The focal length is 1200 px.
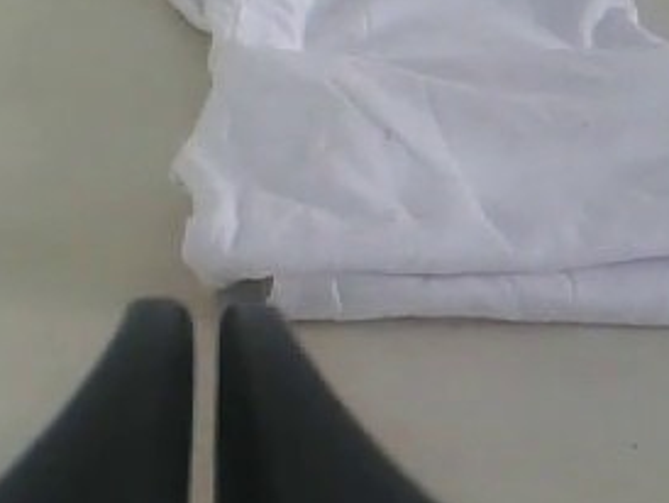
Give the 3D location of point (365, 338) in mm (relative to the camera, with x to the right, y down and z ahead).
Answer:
(10, 29, 415)

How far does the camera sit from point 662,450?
393 millimetres

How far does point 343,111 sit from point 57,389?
0.155 metres

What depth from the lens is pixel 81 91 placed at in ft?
1.695

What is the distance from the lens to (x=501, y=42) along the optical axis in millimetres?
550

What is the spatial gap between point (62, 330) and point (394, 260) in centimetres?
11.2

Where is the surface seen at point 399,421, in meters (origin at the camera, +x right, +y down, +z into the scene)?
(0.020, 0.052, 0.387)

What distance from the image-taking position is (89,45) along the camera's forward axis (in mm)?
551

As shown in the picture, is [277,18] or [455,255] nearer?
[455,255]

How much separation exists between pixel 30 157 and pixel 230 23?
0.352 ft

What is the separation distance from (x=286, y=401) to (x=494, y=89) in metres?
0.422

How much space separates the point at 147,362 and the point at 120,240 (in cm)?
34.4

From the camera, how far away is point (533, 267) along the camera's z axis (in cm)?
41.2

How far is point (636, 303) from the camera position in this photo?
0.432 meters

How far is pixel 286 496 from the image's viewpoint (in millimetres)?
78

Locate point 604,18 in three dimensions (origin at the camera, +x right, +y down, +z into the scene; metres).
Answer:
(0.127, -0.110, 0.574)

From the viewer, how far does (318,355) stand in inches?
15.96

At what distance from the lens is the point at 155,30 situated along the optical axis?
0.569m

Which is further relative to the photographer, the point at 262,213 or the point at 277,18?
the point at 277,18

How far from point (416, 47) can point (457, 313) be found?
164mm
